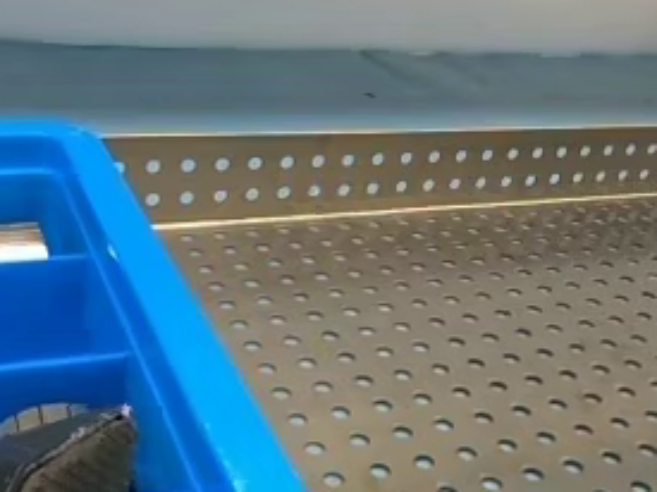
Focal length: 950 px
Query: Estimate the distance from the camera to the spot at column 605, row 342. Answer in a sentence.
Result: In camera coordinates, the spot at column 605, row 342 has a depth of 36.3 centimeters.
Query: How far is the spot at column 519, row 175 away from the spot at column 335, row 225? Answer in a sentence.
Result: In the real scene, the spot at column 519, row 175 and the spot at column 335, row 225 are separated by 10.6 centimeters, point to point.
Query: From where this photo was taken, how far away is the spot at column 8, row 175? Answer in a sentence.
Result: Along the camera's viewing axis, the spot at column 8, row 175 is 31.7 centimeters out.
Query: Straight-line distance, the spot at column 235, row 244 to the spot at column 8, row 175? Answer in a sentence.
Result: The straight-line distance between the spot at column 235, row 244 and the spot at column 8, row 175 is 10.6 centimeters.
